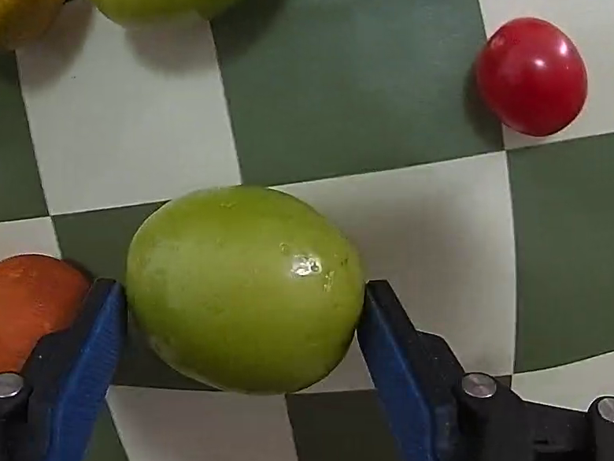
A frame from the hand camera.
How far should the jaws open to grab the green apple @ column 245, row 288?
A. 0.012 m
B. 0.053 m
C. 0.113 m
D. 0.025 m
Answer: B
